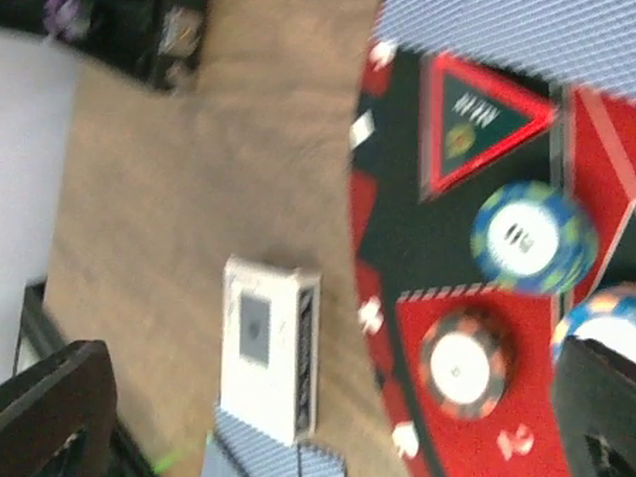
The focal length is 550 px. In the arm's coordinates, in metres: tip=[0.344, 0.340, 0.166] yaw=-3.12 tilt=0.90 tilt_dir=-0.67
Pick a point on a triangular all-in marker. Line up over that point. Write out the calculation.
Triangular all-in marker: pixel (479, 115)
Where the gripper would land: (601, 297)
Gap right in the picture ~ -0.049 m
Gap up in the picture ~ 0.069 m
Picture right, in the arm's axes = (cos(yaw), sin(yaw)) = (cos(-3.12), sin(-3.12)) = (-1.000, -0.022)
Picture up, in the arm's axes = (-sin(yaw), cos(yaw)) = (0.022, -1.000)
Move = gap right * picture right + gap up * picture up = -0.049 * (-1.000, -0.022) + 0.069 * (0.022, -1.000) = (0.051, -0.068) m
New position = tip + move = (0.344, 0.340) + (0.051, -0.068) = (0.395, 0.272) m
Distance to move = sqrt(0.051**2 + (-0.068)**2) = 0.085 m
Already lined up (within 0.02 m)? 0.085 >= 0.02, so no
